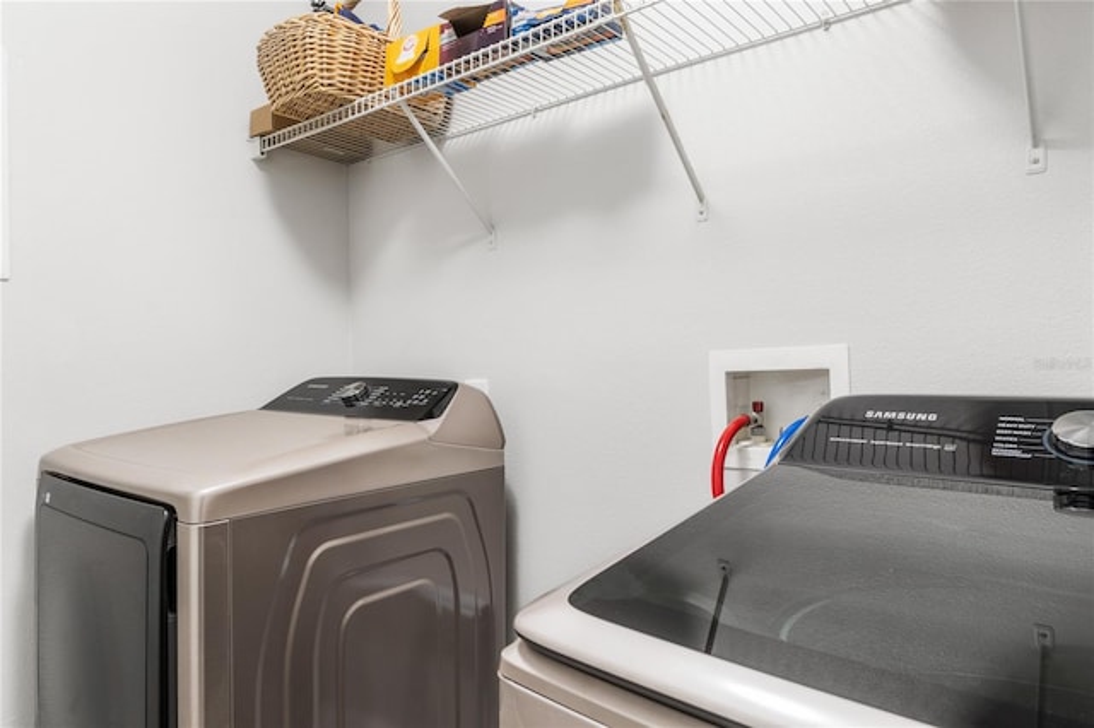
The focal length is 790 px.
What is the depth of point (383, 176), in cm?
200.6
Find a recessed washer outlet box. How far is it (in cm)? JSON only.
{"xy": [775, 390], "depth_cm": 137.1}
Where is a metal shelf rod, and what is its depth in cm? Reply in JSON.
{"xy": [450, 173], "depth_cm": 164.1}
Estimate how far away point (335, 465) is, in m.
1.240
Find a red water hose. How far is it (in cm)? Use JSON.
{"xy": [723, 452], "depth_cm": 129.5}
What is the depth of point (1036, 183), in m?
1.124
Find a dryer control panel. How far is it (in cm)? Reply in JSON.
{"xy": [368, 399], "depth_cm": 161.1}
